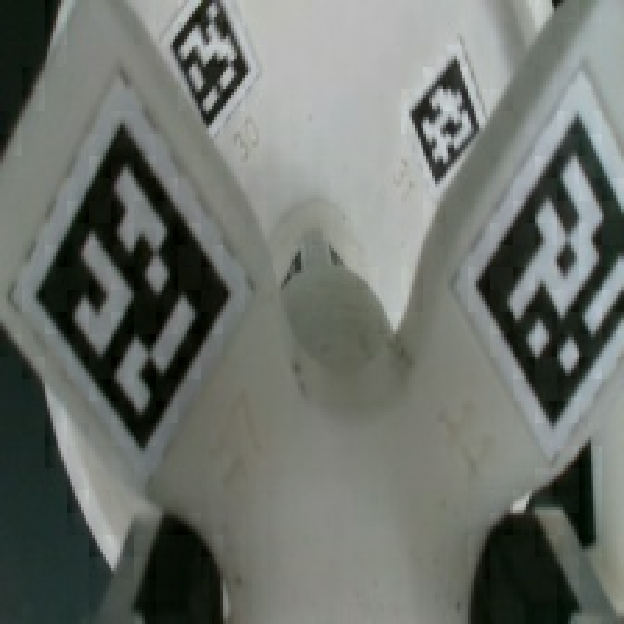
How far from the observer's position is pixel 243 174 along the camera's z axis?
16.8 cm

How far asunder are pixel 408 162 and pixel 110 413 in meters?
0.13

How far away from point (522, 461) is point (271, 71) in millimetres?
123

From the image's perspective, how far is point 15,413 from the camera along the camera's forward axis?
7.11 inches

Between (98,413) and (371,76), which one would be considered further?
(371,76)

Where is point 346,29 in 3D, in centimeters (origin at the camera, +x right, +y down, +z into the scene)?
(1.1, -5.7, 16.1)

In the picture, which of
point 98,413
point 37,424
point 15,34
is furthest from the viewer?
point 37,424

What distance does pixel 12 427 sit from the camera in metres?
0.18

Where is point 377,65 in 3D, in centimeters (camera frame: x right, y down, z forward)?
(2.3, -5.1, 16.4)

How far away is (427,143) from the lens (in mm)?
170

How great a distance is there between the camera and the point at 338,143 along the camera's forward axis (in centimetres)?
16.9

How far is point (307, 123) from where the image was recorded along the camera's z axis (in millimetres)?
166

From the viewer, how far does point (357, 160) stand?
170mm

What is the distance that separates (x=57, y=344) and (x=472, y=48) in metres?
0.15

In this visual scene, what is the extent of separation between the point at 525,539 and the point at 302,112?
0.388 feet

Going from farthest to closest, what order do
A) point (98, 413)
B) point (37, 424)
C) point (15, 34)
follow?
point (37, 424), point (15, 34), point (98, 413)

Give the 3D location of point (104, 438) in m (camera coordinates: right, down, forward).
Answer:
(-0.031, 0.011, 0.064)

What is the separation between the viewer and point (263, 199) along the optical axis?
6.71 inches

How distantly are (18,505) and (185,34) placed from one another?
0.438 ft

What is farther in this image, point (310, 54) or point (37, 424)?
point (37, 424)

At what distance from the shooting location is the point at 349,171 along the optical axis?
171mm

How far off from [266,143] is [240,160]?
1.0 centimetres

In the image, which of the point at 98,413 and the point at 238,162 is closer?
the point at 98,413
